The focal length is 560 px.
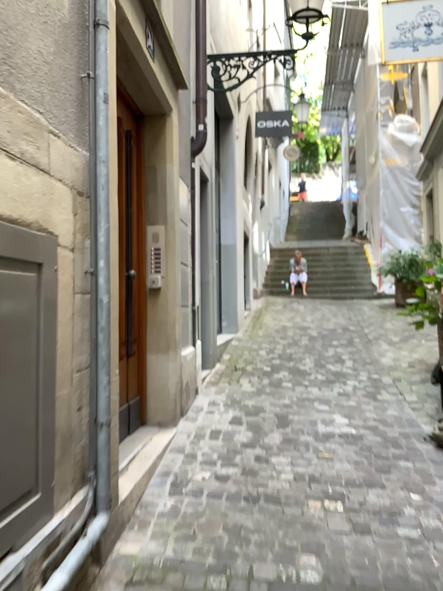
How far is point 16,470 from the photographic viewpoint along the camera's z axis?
4.88ft

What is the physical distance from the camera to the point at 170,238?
12.6 feet

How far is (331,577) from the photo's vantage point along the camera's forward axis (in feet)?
6.91

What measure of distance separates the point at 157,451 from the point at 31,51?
2.30m

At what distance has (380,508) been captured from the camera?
264 cm

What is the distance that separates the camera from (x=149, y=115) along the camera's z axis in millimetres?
3563

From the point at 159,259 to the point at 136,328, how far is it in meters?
0.51

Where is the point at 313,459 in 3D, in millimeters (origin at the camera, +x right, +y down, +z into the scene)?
(531, 943, 3225)

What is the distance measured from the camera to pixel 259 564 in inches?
85.7

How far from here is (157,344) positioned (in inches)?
144

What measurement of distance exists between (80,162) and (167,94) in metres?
1.73

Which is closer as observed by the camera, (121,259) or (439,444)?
(121,259)

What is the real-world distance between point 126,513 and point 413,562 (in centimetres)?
122

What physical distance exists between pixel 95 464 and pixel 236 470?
3.92ft

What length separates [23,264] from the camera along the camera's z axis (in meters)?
1.54

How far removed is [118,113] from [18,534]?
7.21ft

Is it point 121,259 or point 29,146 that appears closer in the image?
point 29,146

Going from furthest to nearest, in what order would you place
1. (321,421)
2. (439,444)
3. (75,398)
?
(321,421) → (439,444) → (75,398)

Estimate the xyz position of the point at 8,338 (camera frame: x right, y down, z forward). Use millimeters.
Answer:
(-554, 113, 1450)

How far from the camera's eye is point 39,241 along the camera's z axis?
1.63 metres

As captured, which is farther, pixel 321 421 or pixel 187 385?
pixel 187 385

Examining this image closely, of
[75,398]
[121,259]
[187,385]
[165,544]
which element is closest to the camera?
[75,398]

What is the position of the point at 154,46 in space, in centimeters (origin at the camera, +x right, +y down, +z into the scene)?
(-39, -145, 321)
